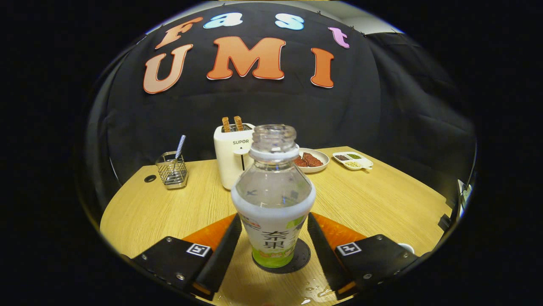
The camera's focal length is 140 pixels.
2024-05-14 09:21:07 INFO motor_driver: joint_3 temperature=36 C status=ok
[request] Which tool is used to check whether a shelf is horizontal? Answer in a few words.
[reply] A spirit level
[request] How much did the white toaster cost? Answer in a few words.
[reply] The photo can't show that.
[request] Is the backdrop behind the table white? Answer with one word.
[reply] No
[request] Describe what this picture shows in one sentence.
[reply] A gripper is around a clear bottle on a wooden table, with a toaster, a small wire basket and dishes behind it, and colourful letters on a dark backdrop.
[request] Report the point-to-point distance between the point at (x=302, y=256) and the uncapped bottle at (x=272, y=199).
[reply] 15.3 centimetres
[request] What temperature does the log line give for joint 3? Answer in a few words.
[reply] 36 C
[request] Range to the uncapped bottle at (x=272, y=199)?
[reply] 8.3 centimetres
